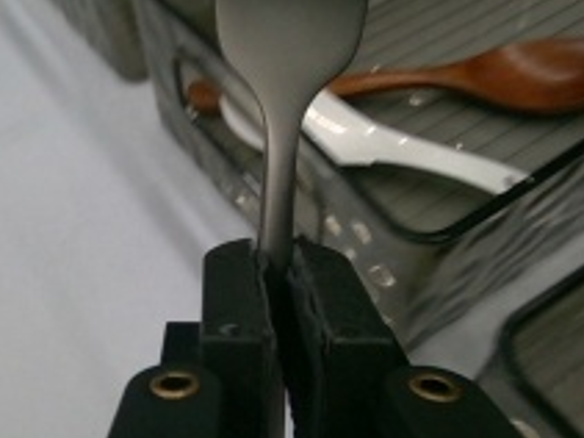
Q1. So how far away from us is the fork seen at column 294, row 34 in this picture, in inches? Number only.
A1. 3.7

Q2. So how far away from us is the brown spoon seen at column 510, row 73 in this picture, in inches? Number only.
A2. 10.2

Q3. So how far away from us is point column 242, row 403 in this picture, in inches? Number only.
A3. 2.8

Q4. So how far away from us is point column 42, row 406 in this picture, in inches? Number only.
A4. 7.4

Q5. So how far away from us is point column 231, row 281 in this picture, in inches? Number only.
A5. 3.4

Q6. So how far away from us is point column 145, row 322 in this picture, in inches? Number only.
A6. 8.2

